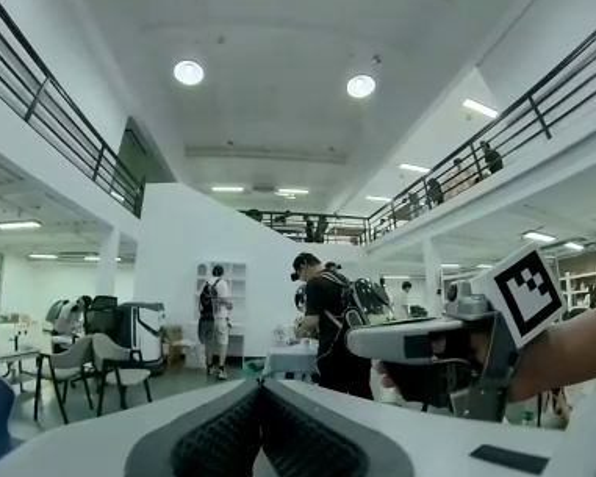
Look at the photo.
more remote of pixel (445,89) and pixel (455,125) = pixel (455,125)
pixel (190,294) to pixel (445,89) straight line (m) = 7.10
direct distance pixel (138,157)–pixel (179,374) (m) = 6.87
depth margin pixel (138,157) over pixel (179,374) (m) = 3.45
lens-to-pixel (154,190) distance (m) = 4.98
